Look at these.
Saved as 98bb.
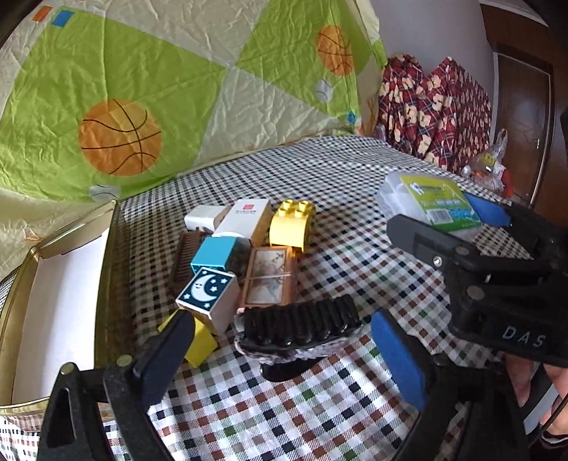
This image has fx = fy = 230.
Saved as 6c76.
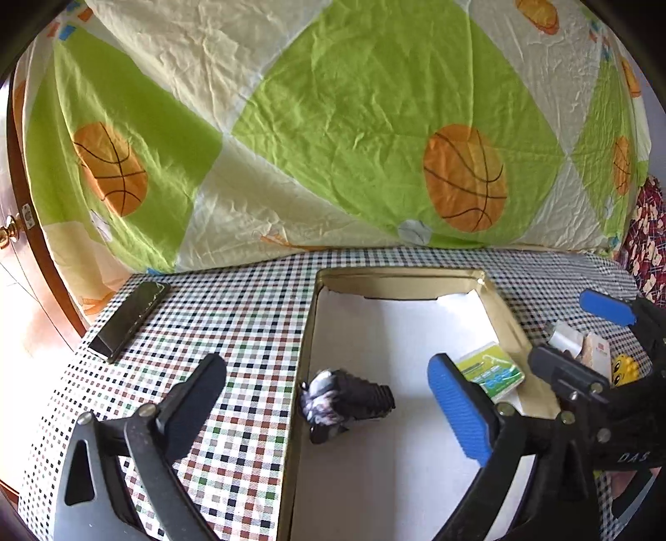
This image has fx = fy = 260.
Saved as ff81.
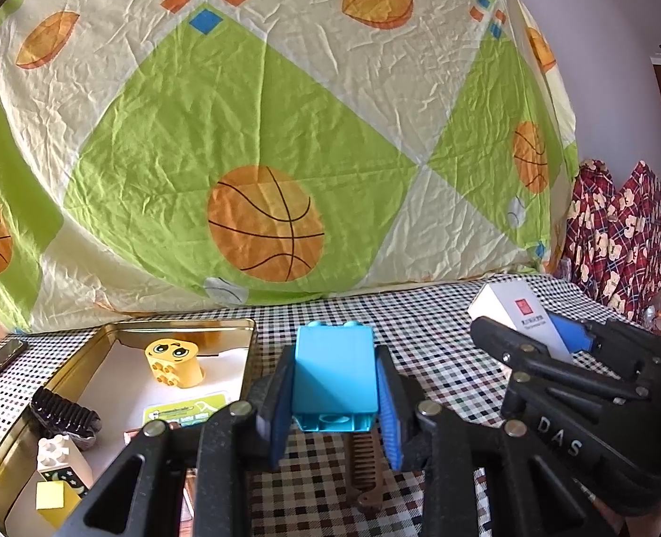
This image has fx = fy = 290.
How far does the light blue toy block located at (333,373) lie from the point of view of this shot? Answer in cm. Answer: 10.3
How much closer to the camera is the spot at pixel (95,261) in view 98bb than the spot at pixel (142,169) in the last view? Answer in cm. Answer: 6.5
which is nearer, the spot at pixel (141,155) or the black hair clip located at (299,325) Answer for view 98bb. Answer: black hair clip located at (299,325)
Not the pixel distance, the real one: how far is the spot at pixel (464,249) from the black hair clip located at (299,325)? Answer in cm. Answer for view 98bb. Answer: 9.1
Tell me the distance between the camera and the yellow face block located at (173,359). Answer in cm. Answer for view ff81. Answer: 23.4
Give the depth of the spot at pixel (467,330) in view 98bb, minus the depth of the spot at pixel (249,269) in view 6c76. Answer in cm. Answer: -31.9
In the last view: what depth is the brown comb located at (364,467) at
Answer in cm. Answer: 15.5
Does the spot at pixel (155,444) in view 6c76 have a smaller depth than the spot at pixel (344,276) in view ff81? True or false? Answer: True.
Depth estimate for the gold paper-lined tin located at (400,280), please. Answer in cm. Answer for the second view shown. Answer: 28.1
